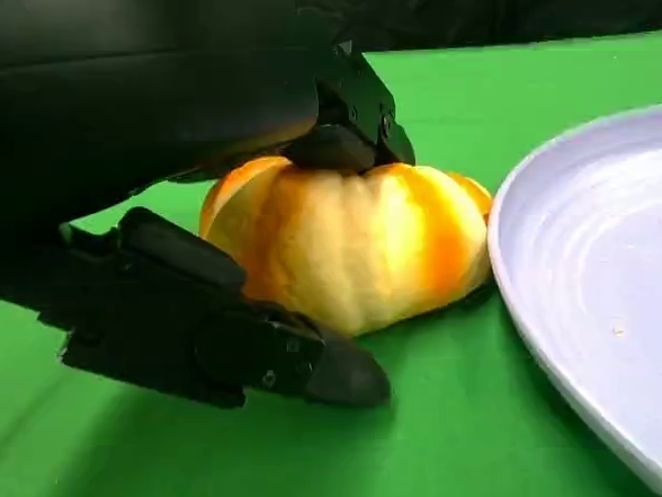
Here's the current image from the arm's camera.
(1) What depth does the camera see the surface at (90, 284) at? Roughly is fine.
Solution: 7 centimeters
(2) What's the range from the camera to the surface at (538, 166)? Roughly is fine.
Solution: 17 centimeters
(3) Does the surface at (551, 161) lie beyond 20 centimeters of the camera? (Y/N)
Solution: N
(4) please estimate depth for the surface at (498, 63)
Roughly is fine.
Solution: 35 centimeters
